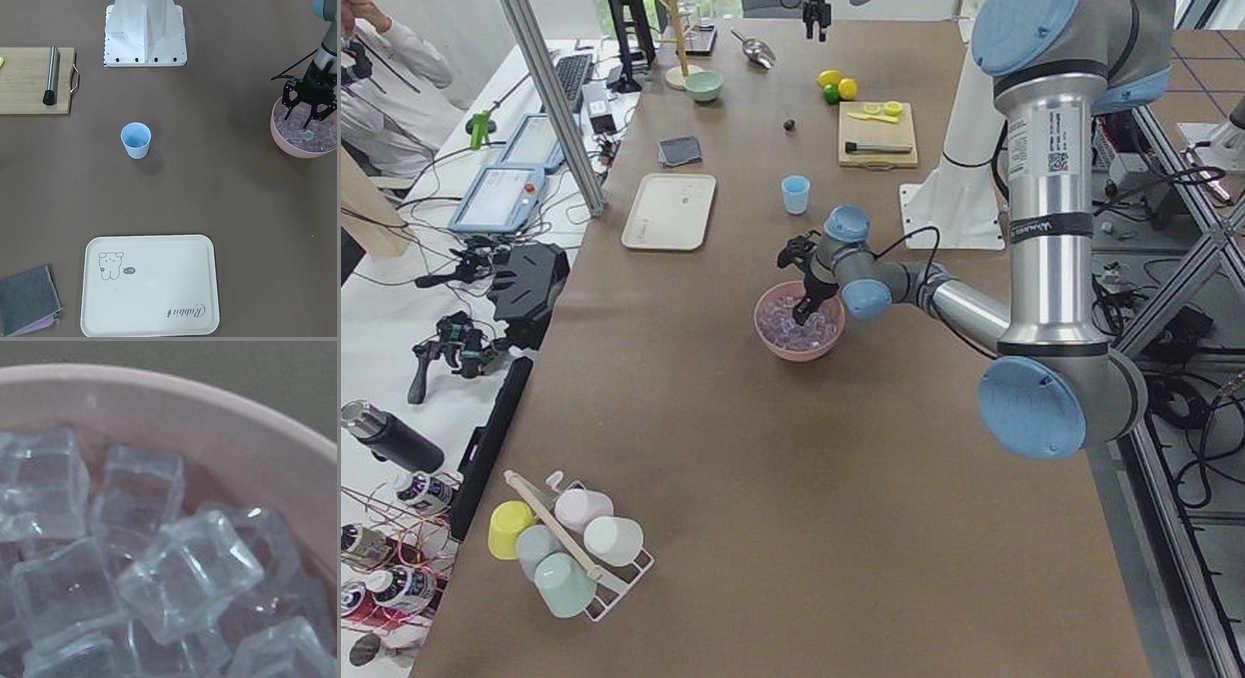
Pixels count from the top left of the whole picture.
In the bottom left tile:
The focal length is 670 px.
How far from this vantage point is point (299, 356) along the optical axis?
0.24 meters

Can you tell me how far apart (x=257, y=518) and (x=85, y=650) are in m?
0.05

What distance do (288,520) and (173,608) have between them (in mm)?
38

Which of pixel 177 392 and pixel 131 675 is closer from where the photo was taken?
pixel 177 392

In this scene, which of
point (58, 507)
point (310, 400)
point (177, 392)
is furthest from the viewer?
point (310, 400)

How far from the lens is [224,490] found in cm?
17.1

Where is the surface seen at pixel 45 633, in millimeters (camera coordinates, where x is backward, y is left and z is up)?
(-164, 30, -30)

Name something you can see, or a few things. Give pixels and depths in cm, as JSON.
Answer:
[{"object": "ice", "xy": [81, 603], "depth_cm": 16.4}]

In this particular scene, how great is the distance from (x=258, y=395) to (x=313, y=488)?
3.88 inches

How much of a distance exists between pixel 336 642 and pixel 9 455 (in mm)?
94

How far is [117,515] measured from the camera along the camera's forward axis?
166 millimetres

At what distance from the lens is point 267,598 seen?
17.1cm

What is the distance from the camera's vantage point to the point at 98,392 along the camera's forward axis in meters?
0.14

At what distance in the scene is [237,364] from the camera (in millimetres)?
243

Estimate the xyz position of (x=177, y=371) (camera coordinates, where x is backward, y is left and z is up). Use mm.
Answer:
(-242, -4, 50)

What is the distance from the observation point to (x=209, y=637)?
16.5 centimetres

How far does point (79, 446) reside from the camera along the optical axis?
6.35 inches
